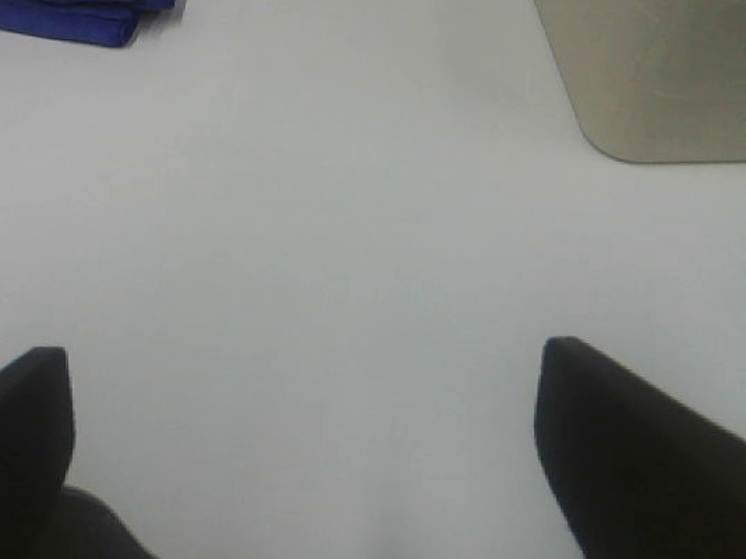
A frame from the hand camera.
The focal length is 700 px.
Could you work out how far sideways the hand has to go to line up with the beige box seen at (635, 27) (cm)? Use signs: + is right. 18.4
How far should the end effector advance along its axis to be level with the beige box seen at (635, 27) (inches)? 11.1
